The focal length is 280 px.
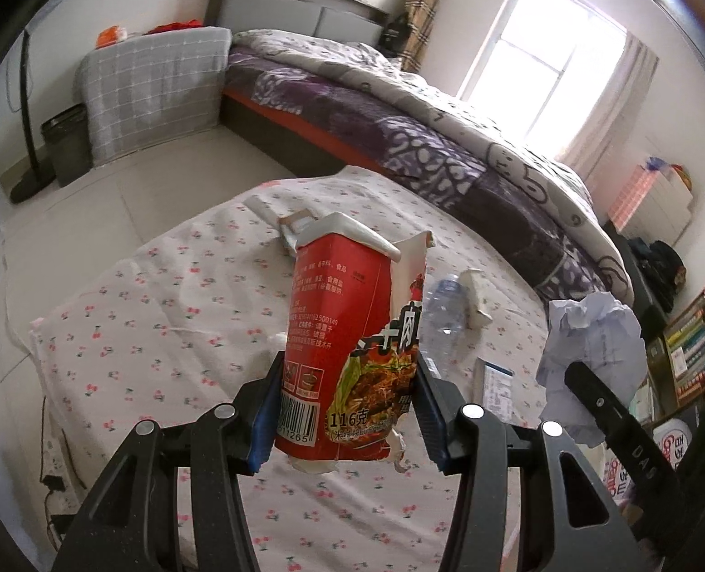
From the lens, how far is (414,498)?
22.1 centimetres

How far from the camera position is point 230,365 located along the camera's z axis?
25.7 centimetres

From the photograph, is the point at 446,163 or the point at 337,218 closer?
the point at 337,218

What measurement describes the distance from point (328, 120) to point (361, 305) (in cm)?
79.6

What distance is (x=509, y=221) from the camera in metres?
0.547

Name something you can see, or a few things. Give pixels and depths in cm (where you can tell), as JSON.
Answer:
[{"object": "torn wrapper", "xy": [292, 225], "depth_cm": 35.8}, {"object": "grey checked cushion", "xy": [155, 84]}, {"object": "cherry-print table", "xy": [169, 320], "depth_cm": 25.9}, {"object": "dark floor bin", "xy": [67, 148]}, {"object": "torn red noodle cup", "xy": [346, 338], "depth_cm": 9.2}, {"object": "fan stand", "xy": [26, 129]}]

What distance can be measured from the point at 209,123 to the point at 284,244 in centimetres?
113.7

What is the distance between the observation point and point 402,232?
0.464 meters

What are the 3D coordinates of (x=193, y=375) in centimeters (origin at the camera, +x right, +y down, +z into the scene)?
(-15.8, 8.8, 23.6)

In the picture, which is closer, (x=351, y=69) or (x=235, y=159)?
(x=351, y=69)

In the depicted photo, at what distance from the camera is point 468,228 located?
568 mm

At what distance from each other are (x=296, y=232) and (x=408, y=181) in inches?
16.34

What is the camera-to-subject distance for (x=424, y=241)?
0.351 ft

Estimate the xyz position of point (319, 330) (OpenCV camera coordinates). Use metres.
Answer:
(-0.011, 0.014, 0.089)

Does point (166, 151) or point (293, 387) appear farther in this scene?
point (166, 151)

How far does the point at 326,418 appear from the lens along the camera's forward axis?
8.6cm

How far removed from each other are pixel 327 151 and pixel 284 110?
0.833 feet

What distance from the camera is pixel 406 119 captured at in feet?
2.295
